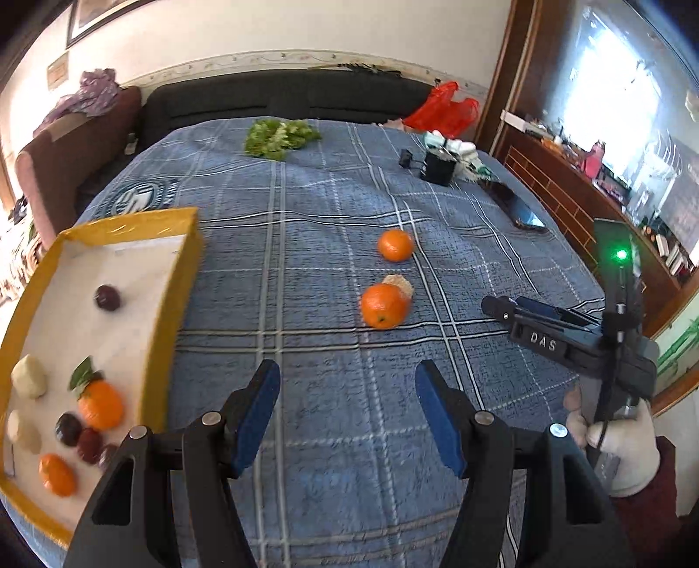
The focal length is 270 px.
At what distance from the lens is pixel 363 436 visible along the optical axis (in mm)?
161

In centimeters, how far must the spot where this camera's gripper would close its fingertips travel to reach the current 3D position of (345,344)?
7.6

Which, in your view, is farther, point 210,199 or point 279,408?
point 210,199

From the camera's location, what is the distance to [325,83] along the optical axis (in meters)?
1.091

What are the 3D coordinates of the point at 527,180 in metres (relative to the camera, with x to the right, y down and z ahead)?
(0.831, -0.530, 0.964)

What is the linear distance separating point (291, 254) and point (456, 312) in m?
0.171

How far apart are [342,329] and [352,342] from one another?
1.4 centimetres

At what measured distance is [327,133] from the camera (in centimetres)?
51.0

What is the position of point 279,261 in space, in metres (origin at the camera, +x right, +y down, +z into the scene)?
(-0.067, -0.032, 0.254)

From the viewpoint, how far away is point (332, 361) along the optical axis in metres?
0.196

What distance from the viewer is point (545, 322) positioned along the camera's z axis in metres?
0.153

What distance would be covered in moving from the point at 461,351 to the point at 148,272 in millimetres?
311

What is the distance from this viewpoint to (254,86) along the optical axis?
103.9 cm

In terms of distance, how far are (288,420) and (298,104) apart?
1.470 metres

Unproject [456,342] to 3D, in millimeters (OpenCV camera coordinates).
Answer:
(96, 42, 221)

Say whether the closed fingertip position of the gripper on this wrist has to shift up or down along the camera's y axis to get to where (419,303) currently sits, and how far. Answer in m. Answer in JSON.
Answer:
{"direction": "up", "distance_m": 0.026}

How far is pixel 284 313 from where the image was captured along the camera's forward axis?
217 millimetres

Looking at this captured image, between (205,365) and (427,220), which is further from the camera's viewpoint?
(427,220)

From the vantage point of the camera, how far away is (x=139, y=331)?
0.177 meters

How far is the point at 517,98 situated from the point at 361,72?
0.872m

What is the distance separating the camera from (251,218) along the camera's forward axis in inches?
11.44

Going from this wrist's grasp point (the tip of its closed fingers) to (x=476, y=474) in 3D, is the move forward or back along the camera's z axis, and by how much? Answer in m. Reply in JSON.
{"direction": "back", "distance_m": 0.080}

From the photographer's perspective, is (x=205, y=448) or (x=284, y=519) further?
(x=284, y=519)

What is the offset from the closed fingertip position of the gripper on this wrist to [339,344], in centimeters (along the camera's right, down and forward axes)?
(-0.6, 0.4, 7.5)

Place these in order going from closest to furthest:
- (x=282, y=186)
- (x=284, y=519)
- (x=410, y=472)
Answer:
(x=284, y=519) < (x=410, y=472) < (x=282, y=186)

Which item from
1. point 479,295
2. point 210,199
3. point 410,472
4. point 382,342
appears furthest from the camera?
point 210,199

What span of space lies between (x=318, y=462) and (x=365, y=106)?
152.9 cm
